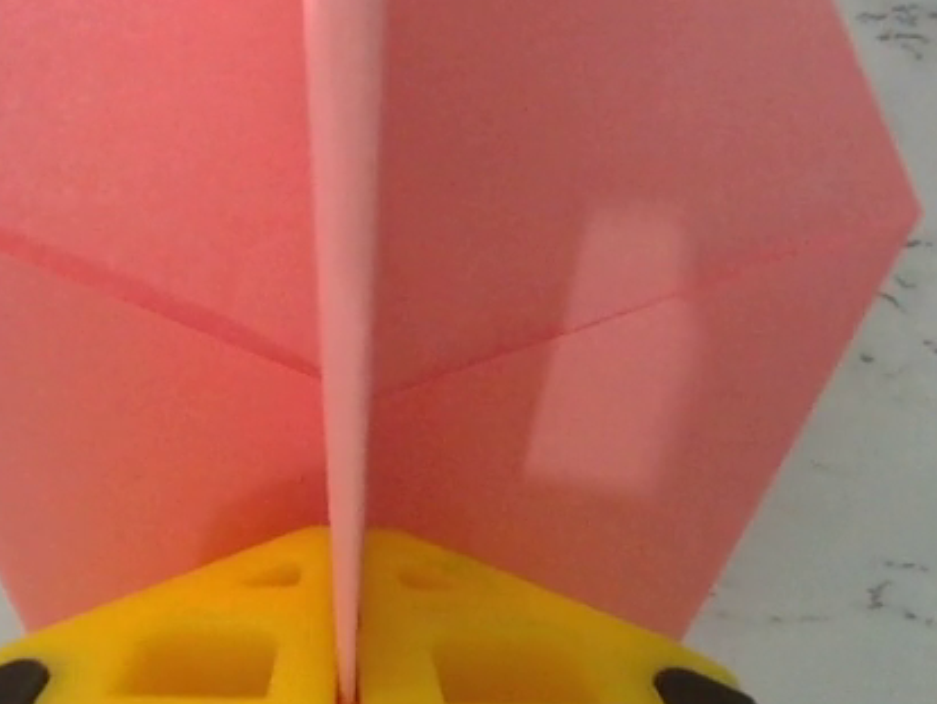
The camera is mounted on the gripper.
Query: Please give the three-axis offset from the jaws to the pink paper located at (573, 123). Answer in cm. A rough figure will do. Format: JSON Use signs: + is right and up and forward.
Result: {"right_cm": 2, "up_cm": 4, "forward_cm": 2}
